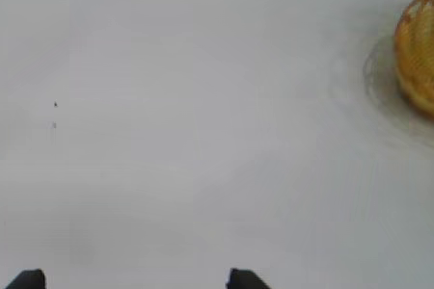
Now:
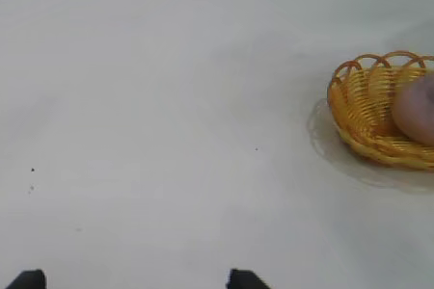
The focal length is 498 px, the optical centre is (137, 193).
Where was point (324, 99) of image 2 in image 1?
[388, 39]
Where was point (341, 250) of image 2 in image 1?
[385, 217]
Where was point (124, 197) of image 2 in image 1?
[152, 141]
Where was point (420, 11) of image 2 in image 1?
out of view
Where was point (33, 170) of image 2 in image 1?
[55, 105]
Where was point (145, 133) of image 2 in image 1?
[179, 67]
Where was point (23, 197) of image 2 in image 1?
[43, 132]
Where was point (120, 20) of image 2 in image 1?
out of view
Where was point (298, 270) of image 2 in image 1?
[335, 235]
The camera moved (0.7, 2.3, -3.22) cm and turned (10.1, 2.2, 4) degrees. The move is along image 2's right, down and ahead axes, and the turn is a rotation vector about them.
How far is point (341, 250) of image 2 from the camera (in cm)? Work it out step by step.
Match in image 1: (385, 217)
Lens distortion: small
With the camera's turn undone = (385, 217) rotated by (-10.1, -2.2, -4) degrees = (371, 288)
Parallax in y = 288 - 250 = 38 px
Pixels from centre = 288 - 193 = 95 px
Depth = (focal length * move down - pixels from centre * move ahead) / parallax = (498 * 2.3 - 95 * (-3.22)) / 38 = (1145.4 - (-305.9)) / 38 = 1451.3 / 38 = 38.2 cm
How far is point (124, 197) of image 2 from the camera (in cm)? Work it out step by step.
Match in image 1: (152, 141)
Lens distortion: small
With the camera's turn undone = (152, 141) rotated by (-10.1, -2.2, -4) degrees = (132, 229)
Parallax in y = 229 - 197 = 32 px
Pixels from centre = 229 - 193 = 36 px
Depth = (focal length * move down - pixels from centre * move ahead) / parallax = (498 * 2.3 - 36 * (-3.22)) / 32 = (1145.4 - (-115.92)) / 32 = 1261.32 / 32 = 39.4 cm
